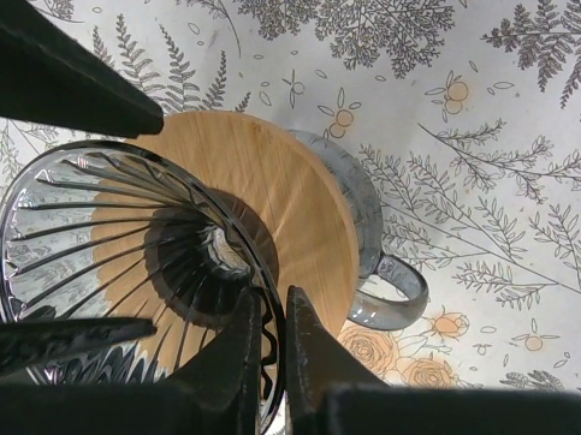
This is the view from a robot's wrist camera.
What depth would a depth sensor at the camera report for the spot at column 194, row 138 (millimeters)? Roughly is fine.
about 175 millimetres
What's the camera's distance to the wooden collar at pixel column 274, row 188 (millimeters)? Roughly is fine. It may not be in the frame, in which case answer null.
about 173 millimetres
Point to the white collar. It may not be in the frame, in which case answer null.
null
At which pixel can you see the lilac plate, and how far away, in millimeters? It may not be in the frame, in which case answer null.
null
